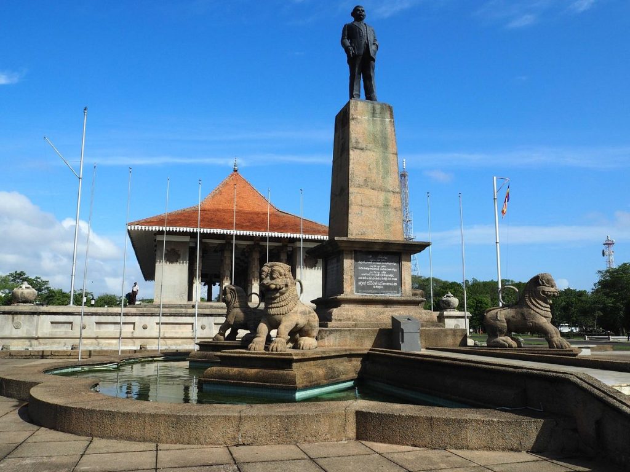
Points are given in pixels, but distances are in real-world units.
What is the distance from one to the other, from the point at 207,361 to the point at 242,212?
22.7 meters

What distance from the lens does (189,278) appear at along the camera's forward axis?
35312 millimetres

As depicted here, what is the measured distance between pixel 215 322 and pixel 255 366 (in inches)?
480

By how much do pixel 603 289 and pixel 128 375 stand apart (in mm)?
52019

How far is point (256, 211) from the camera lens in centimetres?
3212

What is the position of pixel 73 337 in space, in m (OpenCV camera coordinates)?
(-8.11, 3.42, 16.05)

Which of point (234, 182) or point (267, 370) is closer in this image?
point (267, 370)

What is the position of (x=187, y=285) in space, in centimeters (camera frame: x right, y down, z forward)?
(-787, 305, 2947)

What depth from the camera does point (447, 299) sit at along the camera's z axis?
2106cm

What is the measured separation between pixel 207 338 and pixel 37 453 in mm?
14280

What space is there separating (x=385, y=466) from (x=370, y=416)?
2.10 feet

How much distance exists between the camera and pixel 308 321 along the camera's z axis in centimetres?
752

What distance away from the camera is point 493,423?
3.65 metres

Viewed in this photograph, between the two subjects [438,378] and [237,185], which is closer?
[438,378]

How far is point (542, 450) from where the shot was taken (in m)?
3.60

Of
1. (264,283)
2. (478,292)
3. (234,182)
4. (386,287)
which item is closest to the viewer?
(264,283)

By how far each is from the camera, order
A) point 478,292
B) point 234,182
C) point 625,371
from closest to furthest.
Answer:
point 625,371 < point 234,182 < point 478,292

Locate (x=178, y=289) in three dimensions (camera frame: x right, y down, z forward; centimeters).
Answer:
(-839, 330, 2930)

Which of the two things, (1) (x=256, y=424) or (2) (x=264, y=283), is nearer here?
(1) (x=256, y=424)

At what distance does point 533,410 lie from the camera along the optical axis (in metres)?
4.17

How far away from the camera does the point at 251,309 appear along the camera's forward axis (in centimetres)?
956

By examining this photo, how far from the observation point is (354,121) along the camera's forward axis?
1033 cm

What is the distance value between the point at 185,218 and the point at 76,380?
22.5m
